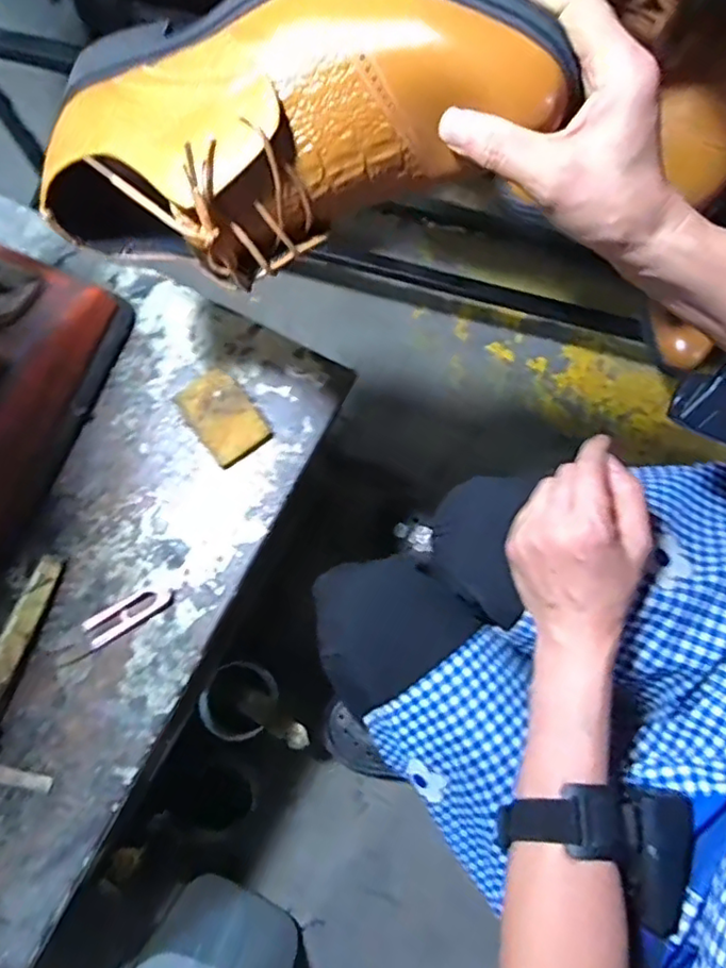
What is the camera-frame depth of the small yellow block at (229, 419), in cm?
51.8
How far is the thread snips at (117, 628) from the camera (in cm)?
49.0
